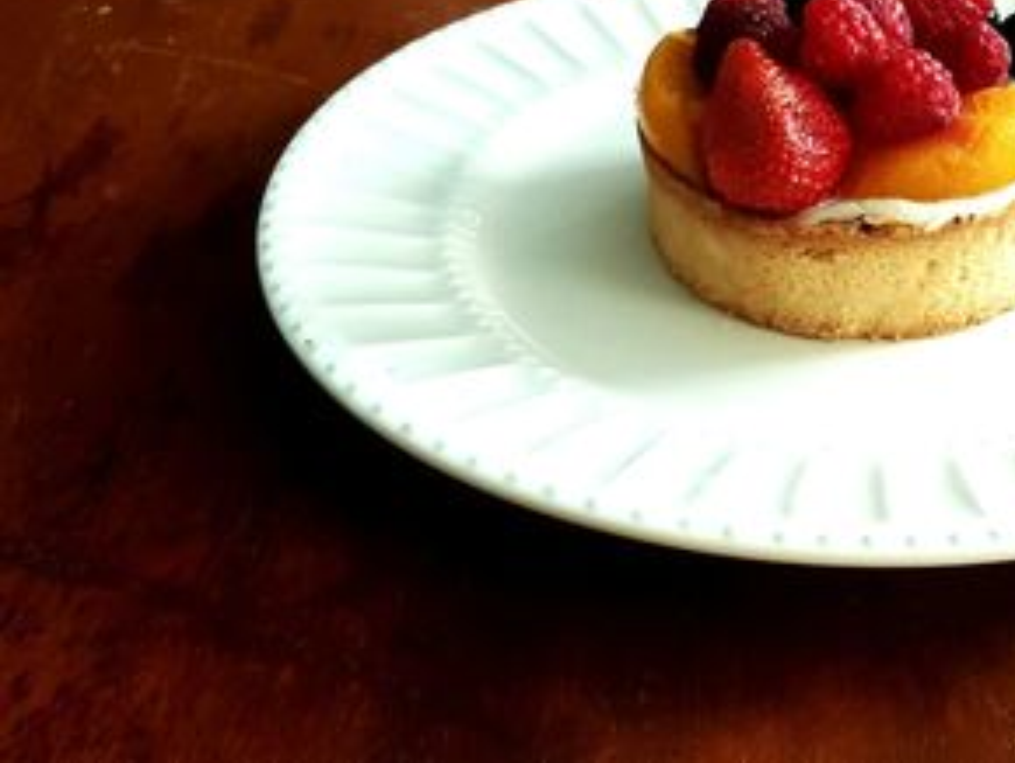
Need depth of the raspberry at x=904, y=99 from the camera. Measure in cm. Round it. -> 53
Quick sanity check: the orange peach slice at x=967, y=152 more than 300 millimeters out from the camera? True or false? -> True.
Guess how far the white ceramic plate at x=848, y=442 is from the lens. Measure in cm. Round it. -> 51
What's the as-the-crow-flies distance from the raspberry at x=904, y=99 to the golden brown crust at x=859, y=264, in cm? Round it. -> 4
